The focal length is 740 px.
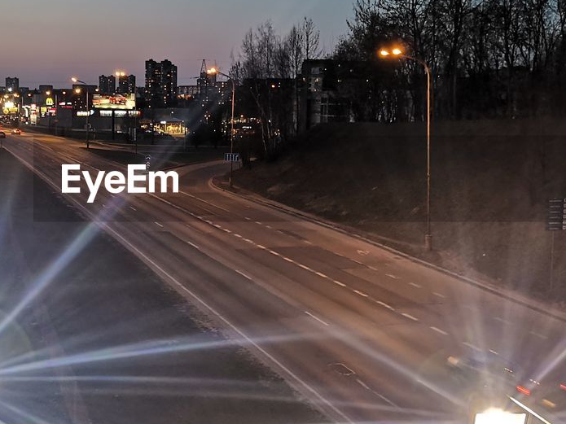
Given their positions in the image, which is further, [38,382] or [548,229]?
[548,229]

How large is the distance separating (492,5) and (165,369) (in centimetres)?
5479

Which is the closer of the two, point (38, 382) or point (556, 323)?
point (38, 382)

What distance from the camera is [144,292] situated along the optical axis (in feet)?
74.5

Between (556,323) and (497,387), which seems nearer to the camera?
(497,387)

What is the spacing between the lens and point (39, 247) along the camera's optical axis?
29.3 metres

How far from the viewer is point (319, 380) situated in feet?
50.5

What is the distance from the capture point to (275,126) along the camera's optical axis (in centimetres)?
7593

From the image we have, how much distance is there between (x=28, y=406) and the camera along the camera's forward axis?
1332 cm

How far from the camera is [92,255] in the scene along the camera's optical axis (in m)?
28.2

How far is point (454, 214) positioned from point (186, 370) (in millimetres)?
22057

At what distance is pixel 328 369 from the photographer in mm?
16090

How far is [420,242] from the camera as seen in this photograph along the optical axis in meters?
33.2

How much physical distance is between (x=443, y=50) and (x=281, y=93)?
21.0 meters

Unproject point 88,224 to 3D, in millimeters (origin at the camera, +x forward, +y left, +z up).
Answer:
(36289, 9709, -627)

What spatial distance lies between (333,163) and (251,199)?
6487 millimetres

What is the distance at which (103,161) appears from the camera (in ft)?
249

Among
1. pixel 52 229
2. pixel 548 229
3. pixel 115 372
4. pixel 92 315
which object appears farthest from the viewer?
pixel 52 229

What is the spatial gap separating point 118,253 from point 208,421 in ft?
55.3

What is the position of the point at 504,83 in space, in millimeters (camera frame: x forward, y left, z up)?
(58416, -16586, 9795)

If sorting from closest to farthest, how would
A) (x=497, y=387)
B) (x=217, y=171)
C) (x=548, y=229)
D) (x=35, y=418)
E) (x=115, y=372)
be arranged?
1. (x=497, y=387)
2. (x=35, y=418)
3. (x=115, y=372)
4. (x=548, y=229)
5. (x=217, y=171)

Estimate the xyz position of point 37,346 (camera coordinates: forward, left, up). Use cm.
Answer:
(1698, 575, -316)

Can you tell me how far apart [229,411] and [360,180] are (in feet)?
111
